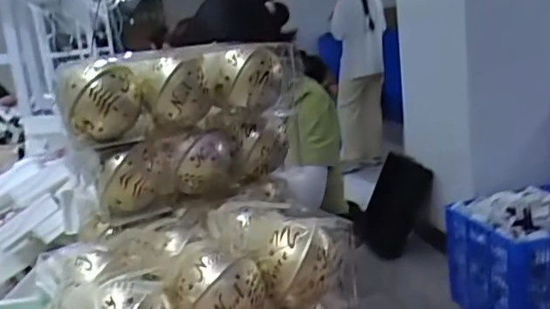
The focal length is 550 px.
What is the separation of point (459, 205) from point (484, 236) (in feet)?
0.506

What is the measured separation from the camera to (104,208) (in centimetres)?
39.8

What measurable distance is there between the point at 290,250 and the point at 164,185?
0.445ft

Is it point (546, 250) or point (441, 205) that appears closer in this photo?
point (546, 250)

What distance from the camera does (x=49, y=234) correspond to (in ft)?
2.263

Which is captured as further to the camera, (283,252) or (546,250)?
(546,250)

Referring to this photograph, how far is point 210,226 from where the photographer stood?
390 mm

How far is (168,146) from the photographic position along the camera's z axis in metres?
0.413

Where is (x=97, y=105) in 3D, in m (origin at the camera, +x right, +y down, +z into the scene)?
(-0.122, -0.034, 0.380)

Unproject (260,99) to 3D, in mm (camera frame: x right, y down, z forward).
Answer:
(-11, -42, 425)

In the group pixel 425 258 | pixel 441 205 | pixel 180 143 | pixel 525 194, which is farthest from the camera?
pixel 441 205

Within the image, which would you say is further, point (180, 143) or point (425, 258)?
point (425, 258)

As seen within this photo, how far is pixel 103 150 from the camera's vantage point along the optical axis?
0.390 metres

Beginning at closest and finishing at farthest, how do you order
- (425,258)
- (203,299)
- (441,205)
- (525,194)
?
1. (203,299)
2. (525,194)
3. (425,258)
4. (441,205)

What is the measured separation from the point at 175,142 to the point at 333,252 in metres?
0.151

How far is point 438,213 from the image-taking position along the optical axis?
9.251ft

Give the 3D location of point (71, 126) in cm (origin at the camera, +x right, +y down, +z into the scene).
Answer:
(-14.2, -2.0, 38.6)

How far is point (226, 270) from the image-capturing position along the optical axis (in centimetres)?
31.1

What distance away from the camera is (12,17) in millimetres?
1722

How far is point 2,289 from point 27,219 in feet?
0.396

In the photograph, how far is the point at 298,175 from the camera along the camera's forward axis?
1.074 m

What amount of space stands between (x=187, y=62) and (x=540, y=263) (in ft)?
5.912

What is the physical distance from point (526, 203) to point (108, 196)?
193.7 centimetres
